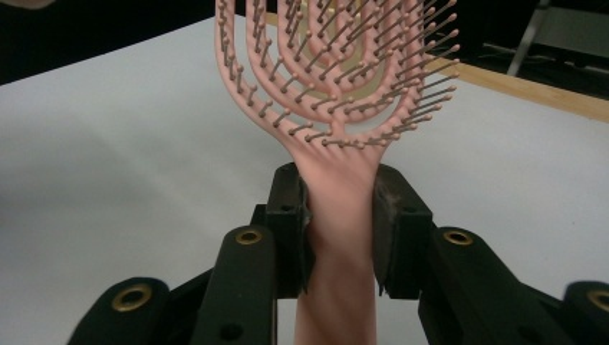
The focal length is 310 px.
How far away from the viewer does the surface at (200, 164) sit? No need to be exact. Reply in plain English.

Roughly 290 mm from the viewpoint.

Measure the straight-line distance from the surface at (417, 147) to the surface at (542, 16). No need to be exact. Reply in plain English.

Around 1493 mm, point to point.

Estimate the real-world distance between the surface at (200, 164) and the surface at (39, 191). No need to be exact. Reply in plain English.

approx 138 mm

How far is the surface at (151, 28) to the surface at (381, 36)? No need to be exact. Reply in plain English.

Best guess: 694 mm.

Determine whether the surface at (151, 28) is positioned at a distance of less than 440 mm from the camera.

no

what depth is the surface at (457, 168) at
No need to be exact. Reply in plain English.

Maybe 275 mm.

